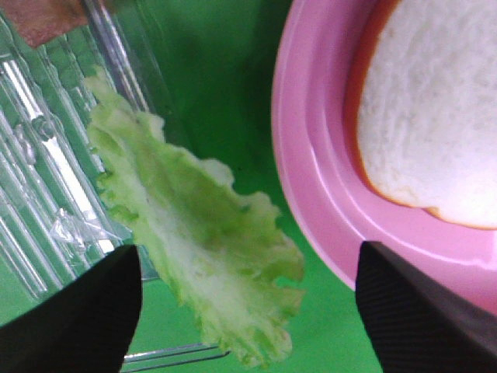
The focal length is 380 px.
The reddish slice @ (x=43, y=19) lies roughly 12.4 cm from the fingertips.
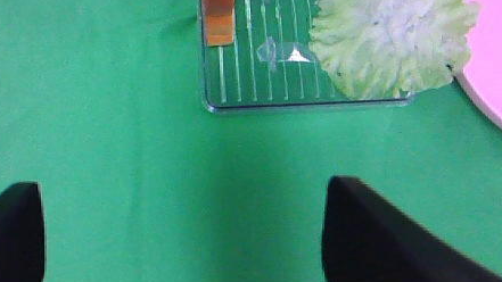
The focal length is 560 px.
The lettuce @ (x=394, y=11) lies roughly 28.8 cm from the fingertips.
